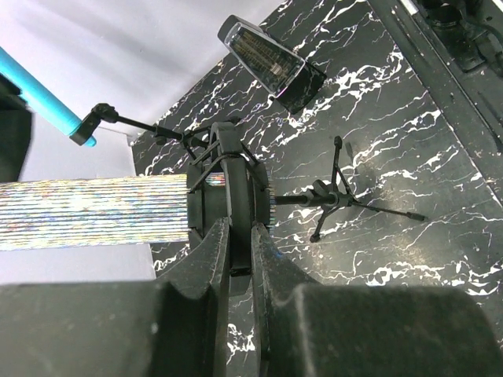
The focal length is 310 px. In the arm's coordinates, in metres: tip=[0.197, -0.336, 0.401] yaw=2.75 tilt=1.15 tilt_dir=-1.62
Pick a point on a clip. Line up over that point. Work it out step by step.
Clip: pixel (229, 177)
Where the gripper would land: (401, 238)
Offset right in the image ≈ 0.003 m
Offset up in the image ≈ 0.023 m
Image right, in the arm's axes = (cos(yaw), sin(yaw)) = (cos(2.75), sin(2.75)) = (-0.924, 0.382)
Image up, in the arm's axes = (-sin(yaw), cos(yaw)) = (-0.382, -0.924)
Move = offset right × image right + offset up × image up = 0.003 × (-0.924, 0.382) + 0.023 × (-0.382, -0.924) = (-0.012, -0.020) m
New position = tip + move = (0.197, -0.336) + (-0.012, -0.020) = (0.185, -0.356) m
Length of the move = √((-0.012)² + (-0.020)²) = 0.023 m
Lined up before the move (within 0.02 m)? 0.023 ≥ 0.02, so no
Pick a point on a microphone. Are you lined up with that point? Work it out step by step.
Microphone: pixel (271, 63)
Where the gripper would land: (401, 238)
Offset right in the image ≈ -0.149 m
Offset up in the image ≈ 0.278 m
Image right, in the arm's axes = (cos(yaw), sin(yaw)) = (cos(2.75), sin(2.75)) = (-0.924, 0.382)
Image up, in the arm's axes = (-sin(yaw), cos(yaw)) = (-0.382, -0.924)
Move = offset right × image right + offset up × image up = -0.149 × (-0.924, 0.382) + 0.278 × (-0.382, -0.924) = (0.031, -0.314) m
New position = tip + move = (0.197, -0.336) + (0.031, -0.314) = (0.228, -0.650) m
Length of the move = √(0.031² + (-0.314)²) = 0.316 m
Lined up (within 0.02 m)? 0.316 ≥ 0.02, so no
